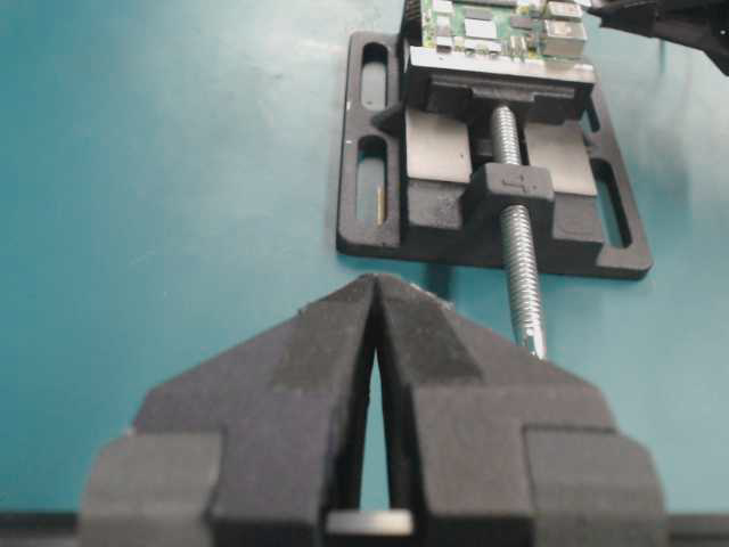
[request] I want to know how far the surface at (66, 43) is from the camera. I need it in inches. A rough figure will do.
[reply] The depth is 18 inches.
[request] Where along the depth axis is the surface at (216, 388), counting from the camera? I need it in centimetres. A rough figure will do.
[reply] Looks like 9 centimetres.
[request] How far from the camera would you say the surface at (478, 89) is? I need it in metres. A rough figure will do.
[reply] Roughly 0.39 metres.
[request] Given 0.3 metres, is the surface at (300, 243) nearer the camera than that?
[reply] no
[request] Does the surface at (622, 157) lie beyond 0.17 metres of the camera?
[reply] yes
